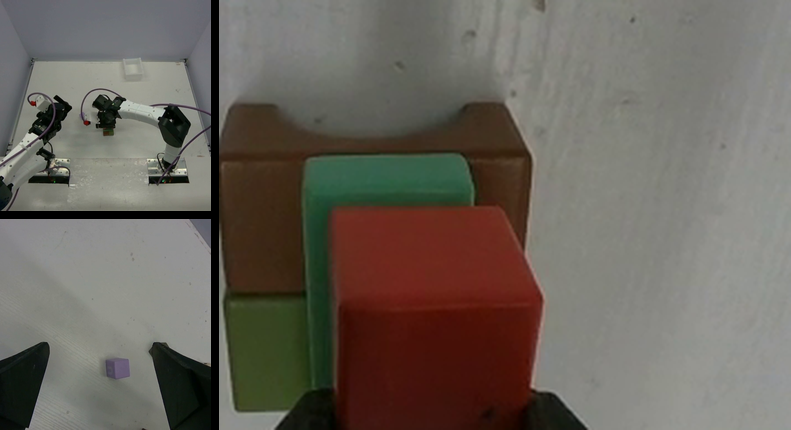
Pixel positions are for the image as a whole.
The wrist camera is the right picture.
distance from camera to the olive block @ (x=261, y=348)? 174mm
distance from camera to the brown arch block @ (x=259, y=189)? 159mm
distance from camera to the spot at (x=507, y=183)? 167mm
